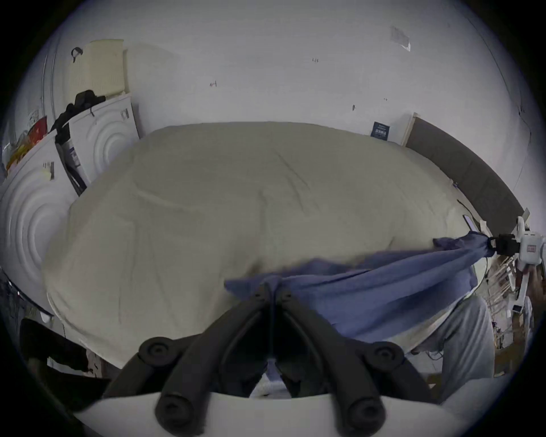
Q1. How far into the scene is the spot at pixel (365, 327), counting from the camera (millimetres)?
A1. 165mm.

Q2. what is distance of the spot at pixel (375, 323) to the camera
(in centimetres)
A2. 16.7cm.

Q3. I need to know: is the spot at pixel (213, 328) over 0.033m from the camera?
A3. Yes.

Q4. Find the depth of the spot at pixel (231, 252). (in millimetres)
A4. 248mm.

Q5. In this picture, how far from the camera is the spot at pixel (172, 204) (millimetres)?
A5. 314mm.

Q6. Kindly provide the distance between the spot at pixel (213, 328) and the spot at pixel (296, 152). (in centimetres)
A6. 55.6cm.

